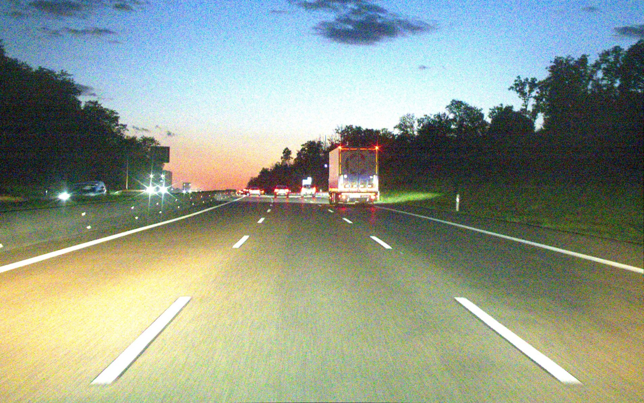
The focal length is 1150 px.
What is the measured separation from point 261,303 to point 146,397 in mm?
5809

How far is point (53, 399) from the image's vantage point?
7.60 metres

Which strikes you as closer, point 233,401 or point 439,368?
point 233,401

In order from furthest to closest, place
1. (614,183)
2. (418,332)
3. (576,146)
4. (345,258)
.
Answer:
(576,146) → (614,183) → (345,258) → (418,332)

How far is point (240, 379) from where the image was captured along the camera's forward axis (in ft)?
27.9

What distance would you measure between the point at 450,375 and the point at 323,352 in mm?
1443

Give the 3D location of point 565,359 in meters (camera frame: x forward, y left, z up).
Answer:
(9.44, -2.02, -1.32)

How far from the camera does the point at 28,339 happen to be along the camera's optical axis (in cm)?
1058

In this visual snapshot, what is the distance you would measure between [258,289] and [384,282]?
2054 mm

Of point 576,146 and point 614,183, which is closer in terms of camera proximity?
point 614,183

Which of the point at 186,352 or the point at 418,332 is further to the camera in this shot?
the point at 418,332

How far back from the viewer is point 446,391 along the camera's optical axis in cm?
811

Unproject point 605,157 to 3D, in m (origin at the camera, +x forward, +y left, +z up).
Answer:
(61.79, -15.34, 2.15)

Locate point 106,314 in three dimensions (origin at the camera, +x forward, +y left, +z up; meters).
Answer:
(12.45, 2.31, -1.26)

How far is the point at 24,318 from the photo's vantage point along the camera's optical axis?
12.0m

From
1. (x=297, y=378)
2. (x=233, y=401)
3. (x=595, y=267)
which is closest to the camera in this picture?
(x=233, y=401)

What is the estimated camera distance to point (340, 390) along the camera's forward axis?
808cm

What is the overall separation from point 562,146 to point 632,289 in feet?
210

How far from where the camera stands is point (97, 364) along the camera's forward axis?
9154 mm

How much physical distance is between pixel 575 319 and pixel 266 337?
11.2 feet

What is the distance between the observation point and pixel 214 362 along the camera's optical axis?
363 inches

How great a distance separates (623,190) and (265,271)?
113ft

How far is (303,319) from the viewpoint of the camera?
1188 cm
